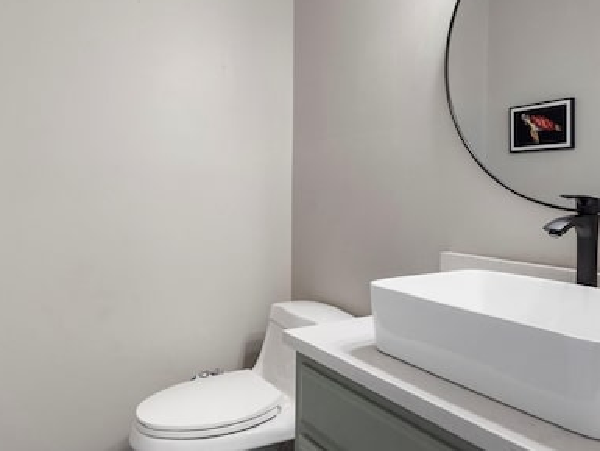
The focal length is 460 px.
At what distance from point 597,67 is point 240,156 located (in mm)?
1302

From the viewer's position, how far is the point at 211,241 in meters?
1.89

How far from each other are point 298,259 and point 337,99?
0.71 metres

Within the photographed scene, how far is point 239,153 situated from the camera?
6.33 ft

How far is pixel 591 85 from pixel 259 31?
1346 millimetres

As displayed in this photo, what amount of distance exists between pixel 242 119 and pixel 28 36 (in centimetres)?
80

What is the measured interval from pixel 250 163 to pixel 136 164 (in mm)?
466

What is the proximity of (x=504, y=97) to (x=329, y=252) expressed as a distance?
89cm

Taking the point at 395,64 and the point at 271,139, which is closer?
the point at 395,64

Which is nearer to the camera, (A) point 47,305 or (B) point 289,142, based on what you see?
(A) point 47,305

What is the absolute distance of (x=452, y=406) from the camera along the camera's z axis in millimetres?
689

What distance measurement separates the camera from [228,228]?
193 centimetres

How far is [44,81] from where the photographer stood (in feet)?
5.08

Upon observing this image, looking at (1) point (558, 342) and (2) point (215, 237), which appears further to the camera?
(2) point (215, 237)

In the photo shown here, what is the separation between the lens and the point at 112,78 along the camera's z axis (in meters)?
1.66

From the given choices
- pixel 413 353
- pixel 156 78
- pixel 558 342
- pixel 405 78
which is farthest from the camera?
pixel 156 78

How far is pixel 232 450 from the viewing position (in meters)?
1.37

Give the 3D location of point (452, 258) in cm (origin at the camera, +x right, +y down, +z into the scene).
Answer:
(43, 9, 130)

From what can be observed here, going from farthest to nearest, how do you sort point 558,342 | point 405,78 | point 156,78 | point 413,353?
1. point 156,78
2. point 405,78
3. point 413,353
4. point 558,342

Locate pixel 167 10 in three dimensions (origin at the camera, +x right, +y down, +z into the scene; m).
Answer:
(-0.51, -0.83, 1.74)

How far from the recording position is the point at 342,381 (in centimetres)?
89

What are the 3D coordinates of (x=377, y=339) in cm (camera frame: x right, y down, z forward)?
(15, 22, 92)

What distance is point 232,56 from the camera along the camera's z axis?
6.20ft
